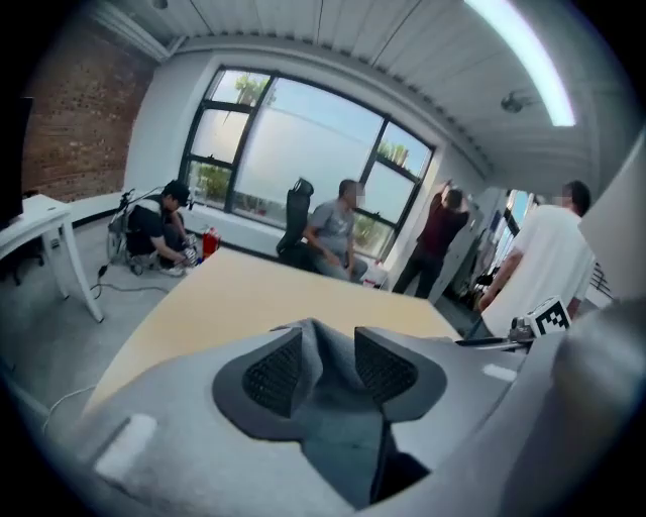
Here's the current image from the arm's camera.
Question: Report the depth value at the spot at [212, 335].
1. 0.21 m 2. 0.07 m 3. 0.12 m
Answer: 1. 0.21 m

Question: i need the depth for the spot at [301, 131]
1. 0.61 m 2. 2.74 m 3. 1.00 m 4. 1.66 m
Answer: 4. 1.66 m

Question: Find the distance between the spot at [301, 131] and the spot at [212, 335].
1. 5.87 m 2. 3.65 m 3. 1.41 m 4. 2.27 m
Answer: 4. 2.27 m

Question: Depth reading at the spot at [267, 242]?
1. 3.85 m 2. 7.85 m 3. 1.89 m
Answer: 3. 1.89 m

Question: Say which is more distant from the camera: the spot at [366, 248] or the spot at [319, 238].
1. the spot at [366, 248] 2. the spot at [319, 238]
Answer: 1. the spot at [366, 248]

Question: Along the viewing direction, how far away is the spot at [338, 117]?
1. 0.76 m 2. 3.47 m 3. 7.41 m 4. 1.62 m
Answer: 4. 1.62 m

Question: What is the direct line distance between the spot at [319, 238] and the spot at [465, 232]?
1. 4.09 m 2. 0.99 m 3. 0.48 m 4. 2.01 m
Answer: 4. 2.01 m

Question: I need the actual distance from the spot at [338, 117] to the spot at [366, 248], not the on-screen one.
1. 2.00 m 2. 1.17 m
Answer: 1. 2.00 m

